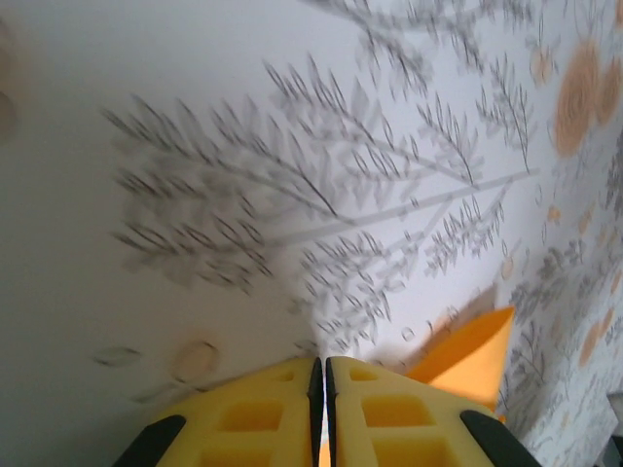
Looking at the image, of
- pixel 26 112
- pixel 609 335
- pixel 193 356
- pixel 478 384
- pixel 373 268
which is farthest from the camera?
pixel 609 335

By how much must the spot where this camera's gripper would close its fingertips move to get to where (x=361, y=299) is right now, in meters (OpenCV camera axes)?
(0.011, -0.017, 0.006)

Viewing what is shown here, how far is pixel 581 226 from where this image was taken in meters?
0.208

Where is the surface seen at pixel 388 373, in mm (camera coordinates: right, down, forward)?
(15, 29, 78)

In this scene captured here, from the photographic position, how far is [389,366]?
117 millimetres

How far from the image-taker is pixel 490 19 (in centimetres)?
10.7

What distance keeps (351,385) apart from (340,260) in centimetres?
2.9

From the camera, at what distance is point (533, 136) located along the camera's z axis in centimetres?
14.2

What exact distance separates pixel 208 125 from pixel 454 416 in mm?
63

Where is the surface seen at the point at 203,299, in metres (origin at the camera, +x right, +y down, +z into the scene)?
(-0.021, 0.012, 0.070)

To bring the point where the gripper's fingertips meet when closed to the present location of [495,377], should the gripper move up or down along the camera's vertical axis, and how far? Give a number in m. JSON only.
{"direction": "down", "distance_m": 0.022}

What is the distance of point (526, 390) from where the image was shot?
0.217 metres

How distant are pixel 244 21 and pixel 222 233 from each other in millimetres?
36

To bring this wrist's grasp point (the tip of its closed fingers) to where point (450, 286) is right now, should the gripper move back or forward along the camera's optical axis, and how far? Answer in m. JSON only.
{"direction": "forward", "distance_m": 0.035}

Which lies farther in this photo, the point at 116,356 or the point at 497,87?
the point at 497,87

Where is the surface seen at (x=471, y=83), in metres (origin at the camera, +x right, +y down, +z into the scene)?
(0.045, -0.043, 0.108)

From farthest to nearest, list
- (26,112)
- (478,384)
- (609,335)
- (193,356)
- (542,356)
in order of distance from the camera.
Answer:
1. (609,335)
2. (542,356)
3. (478,384)
4. (193,356)
5. (26,112)

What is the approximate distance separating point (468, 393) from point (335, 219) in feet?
0.307

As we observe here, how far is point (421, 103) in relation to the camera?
96mm

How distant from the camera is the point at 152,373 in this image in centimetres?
6.7

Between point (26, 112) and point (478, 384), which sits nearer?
point (26, 112)

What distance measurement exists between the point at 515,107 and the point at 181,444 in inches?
5.36

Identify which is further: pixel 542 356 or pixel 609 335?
pixel 609 335

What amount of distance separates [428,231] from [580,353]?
25.5 centimetres

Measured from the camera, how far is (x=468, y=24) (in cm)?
10.1

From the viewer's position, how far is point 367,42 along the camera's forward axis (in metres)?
0.080

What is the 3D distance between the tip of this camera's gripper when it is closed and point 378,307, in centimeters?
2.4
